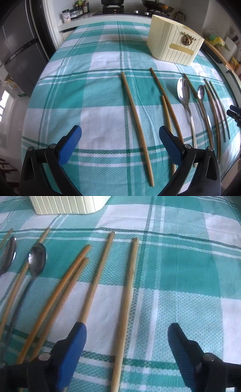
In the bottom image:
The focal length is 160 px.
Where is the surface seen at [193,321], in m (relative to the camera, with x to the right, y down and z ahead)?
(0.073, 0.029, 0.150)

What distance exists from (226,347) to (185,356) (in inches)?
3.53

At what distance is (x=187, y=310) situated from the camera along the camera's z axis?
0.514ft

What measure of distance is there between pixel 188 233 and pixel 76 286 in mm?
176

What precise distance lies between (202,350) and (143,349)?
0.058 m

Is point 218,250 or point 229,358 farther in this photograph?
point 218,250

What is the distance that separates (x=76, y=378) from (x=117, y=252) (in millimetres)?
155

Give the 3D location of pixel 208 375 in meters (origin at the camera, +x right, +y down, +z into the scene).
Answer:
(0.041, 0.040, 0.062)

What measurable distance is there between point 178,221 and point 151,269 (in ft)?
0.372

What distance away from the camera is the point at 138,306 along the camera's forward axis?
0.164m

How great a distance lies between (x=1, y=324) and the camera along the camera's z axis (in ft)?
0.521

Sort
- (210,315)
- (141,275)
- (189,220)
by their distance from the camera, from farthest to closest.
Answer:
(189,220)
(141,275)
(210,315)

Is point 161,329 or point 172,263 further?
point 172,263

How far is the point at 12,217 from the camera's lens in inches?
11.67

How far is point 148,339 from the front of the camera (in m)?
0.146

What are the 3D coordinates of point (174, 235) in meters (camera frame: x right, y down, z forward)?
(0.078, -0.084, 0.214)

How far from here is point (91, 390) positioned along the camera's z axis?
0.126 metres

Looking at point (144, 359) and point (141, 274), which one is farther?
point (141, 274)

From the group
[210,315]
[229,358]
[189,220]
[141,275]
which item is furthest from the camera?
[189,220]

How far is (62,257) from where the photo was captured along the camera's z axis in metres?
0.207

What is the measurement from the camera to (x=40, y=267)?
0.634 ft

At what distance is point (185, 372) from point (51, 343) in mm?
128

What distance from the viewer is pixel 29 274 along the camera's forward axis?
19.7 centimetres
